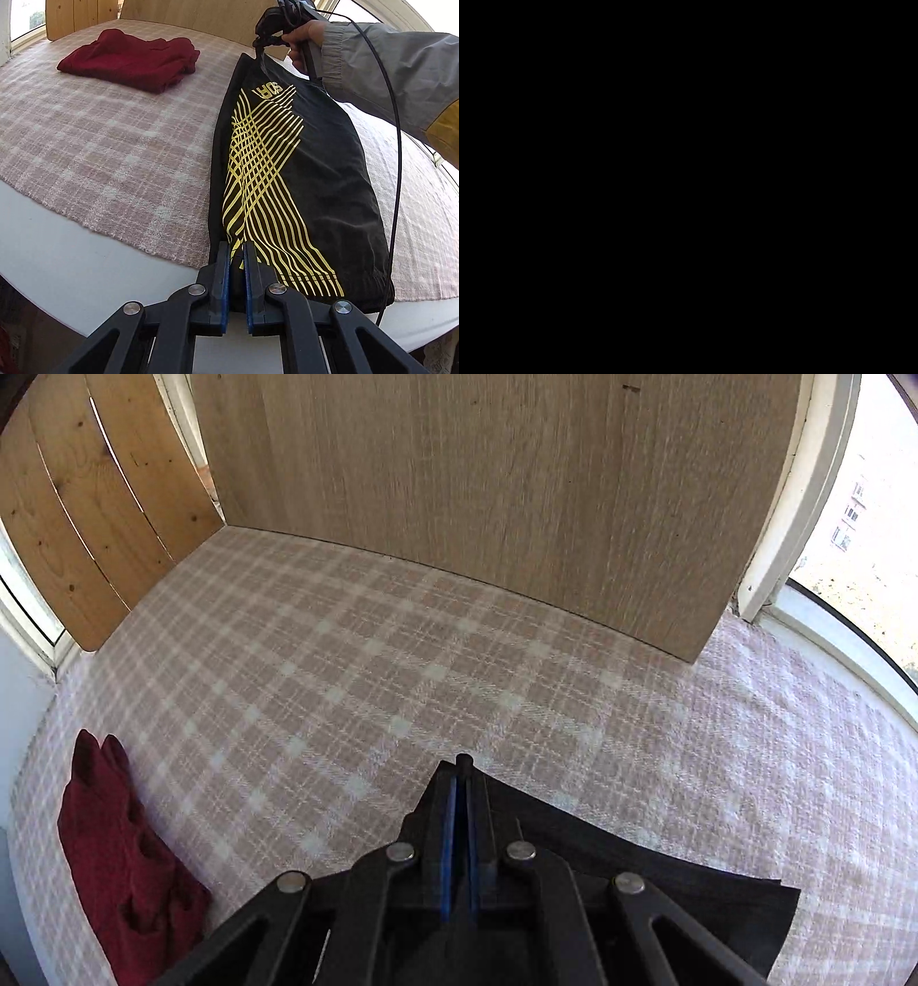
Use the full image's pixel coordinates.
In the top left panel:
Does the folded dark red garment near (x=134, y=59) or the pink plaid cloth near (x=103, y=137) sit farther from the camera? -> folded dark red garment
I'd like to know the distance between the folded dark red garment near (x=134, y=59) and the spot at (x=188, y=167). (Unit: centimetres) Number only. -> 21.2
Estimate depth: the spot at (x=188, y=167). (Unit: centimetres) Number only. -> 19.2
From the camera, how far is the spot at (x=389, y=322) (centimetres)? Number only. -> 15.3
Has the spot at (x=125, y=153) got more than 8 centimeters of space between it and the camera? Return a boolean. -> True
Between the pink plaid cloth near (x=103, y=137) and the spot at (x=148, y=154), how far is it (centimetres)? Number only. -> 5.3
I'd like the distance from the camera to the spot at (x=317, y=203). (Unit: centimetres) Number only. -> 20.0
